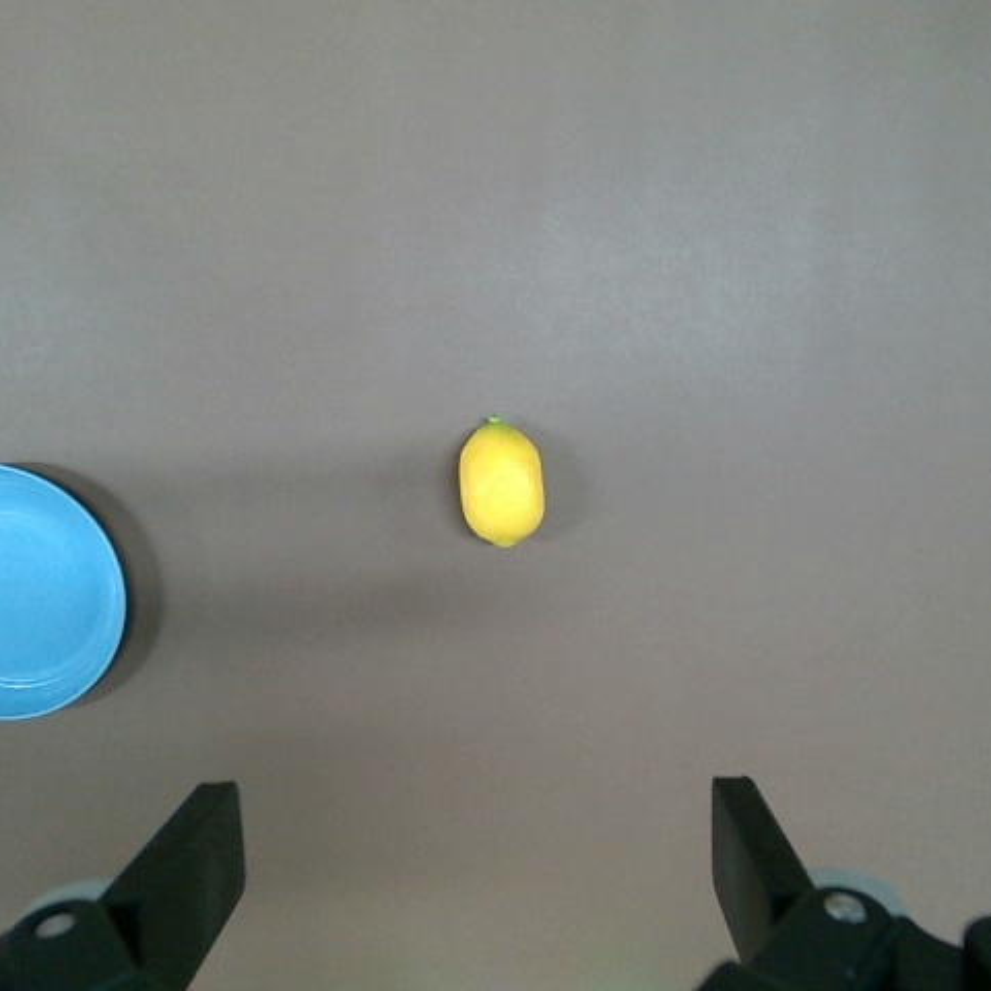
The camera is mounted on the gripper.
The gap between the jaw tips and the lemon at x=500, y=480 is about 38.7 cm.
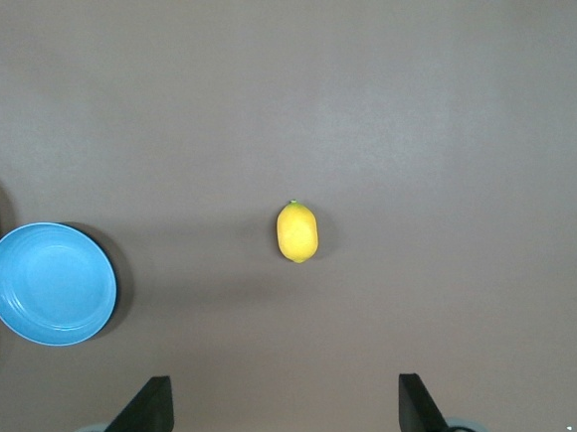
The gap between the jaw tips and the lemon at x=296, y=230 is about 38.7 cm.
